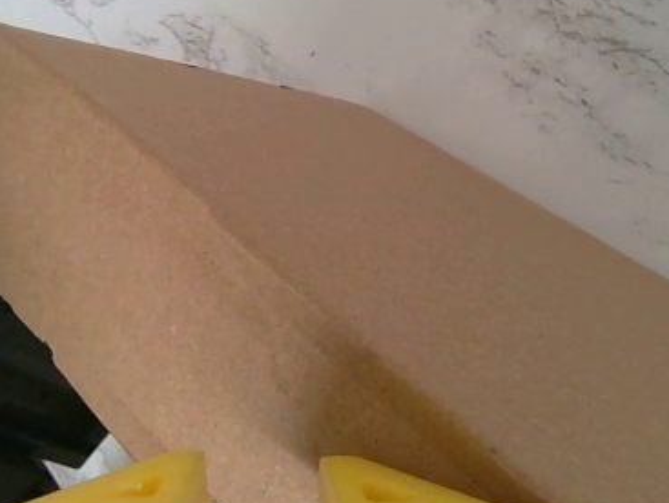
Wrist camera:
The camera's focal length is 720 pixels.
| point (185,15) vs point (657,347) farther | Point (185,15) |
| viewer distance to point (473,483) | 3.5 inches |
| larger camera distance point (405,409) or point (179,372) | Point (179,372) |
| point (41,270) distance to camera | 5.4 inches |
